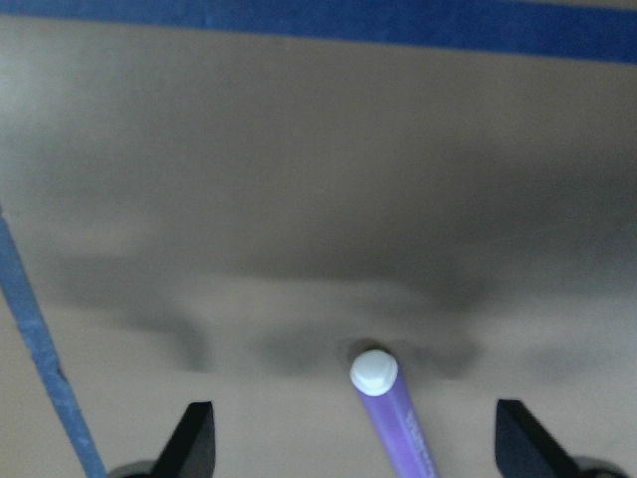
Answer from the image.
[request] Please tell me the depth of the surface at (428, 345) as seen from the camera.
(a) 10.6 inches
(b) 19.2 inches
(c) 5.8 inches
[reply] c
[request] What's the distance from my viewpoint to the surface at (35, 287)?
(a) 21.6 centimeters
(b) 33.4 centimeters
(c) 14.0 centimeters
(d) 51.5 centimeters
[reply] c
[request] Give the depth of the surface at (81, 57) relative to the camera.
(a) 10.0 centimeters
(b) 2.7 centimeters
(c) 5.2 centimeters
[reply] a
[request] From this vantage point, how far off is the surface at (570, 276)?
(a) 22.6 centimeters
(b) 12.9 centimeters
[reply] b
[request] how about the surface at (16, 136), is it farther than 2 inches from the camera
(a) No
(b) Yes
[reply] b
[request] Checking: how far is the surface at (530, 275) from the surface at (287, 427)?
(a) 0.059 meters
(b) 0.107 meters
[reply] b
